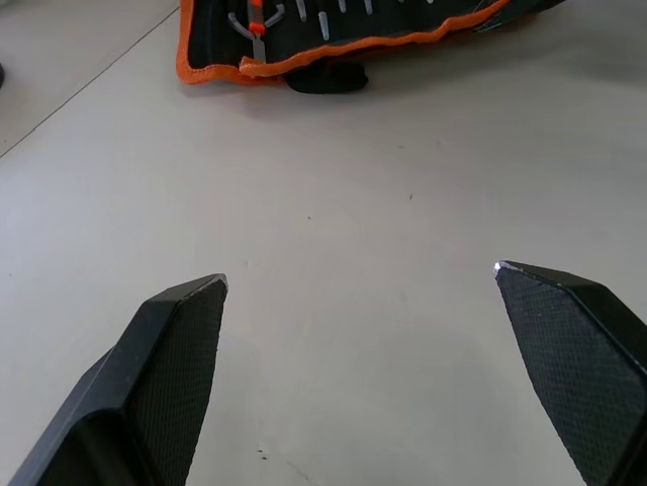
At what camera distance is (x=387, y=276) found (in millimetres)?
147

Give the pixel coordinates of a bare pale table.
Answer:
(405, 181)

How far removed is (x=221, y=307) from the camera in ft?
0.317

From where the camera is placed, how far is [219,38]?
0.223m

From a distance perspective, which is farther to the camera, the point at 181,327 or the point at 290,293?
the point at 290,293

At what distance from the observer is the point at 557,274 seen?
3.19 inches

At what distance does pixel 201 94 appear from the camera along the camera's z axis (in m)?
0.214

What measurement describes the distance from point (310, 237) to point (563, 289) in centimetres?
10.0

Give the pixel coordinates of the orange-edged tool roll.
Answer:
(335, 41)

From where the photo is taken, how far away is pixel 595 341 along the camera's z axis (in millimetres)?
64

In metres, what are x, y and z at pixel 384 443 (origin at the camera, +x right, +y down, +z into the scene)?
(0.018, 0.059, 0.117)

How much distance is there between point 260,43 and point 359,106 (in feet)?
0.254

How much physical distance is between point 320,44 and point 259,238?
4.76 inches

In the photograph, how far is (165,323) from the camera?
0.221 feet

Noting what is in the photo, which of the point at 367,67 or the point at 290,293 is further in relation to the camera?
the point at 367,67

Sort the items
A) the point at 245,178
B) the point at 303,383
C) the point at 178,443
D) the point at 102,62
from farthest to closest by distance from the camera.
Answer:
the point at 102,62
the point at 245,178
the point at 303,383
the point at 178,443

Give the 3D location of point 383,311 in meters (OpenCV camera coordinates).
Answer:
(0.021, 0.024, 0.140)

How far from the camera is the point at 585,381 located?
0.222 ft

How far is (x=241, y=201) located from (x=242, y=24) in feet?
0.414
